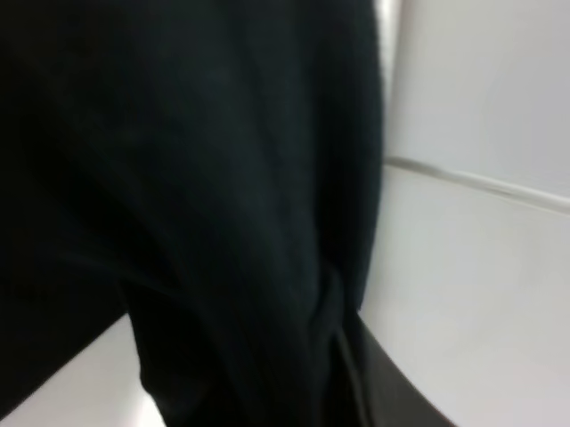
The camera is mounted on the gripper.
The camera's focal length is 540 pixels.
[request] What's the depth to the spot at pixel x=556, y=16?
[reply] 30.9 cm
